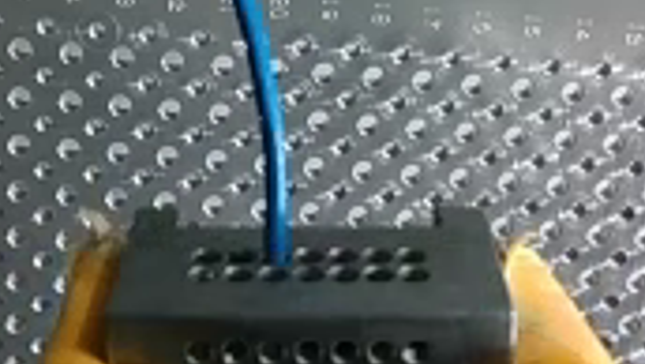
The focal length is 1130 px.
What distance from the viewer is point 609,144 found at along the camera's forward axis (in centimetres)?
46.4

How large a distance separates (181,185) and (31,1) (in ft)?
0.310

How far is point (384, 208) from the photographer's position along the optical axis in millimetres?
468

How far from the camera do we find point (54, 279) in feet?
1.552

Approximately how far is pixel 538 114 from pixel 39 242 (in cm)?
21.1

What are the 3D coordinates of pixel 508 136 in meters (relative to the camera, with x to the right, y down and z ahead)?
(0.076, -0.018, 0.461)

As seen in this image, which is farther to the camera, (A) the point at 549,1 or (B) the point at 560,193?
(B) the point at 560,193

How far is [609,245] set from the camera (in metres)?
0.477

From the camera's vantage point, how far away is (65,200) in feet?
1.512

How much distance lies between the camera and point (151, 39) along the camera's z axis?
1.440 ft

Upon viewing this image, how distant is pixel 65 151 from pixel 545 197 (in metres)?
0.197

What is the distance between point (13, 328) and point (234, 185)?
116mm

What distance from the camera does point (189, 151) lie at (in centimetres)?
45.5

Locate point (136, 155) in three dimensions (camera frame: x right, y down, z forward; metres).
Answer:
(-0.075, -0.011, 0.455)

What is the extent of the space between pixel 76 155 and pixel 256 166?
0.073 metres

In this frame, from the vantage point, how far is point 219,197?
1.519 feet

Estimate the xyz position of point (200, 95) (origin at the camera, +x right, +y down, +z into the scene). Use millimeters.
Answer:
(-49, -34, 447)

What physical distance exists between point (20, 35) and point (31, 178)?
0.195ft

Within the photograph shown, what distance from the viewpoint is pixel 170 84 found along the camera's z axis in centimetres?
44.5
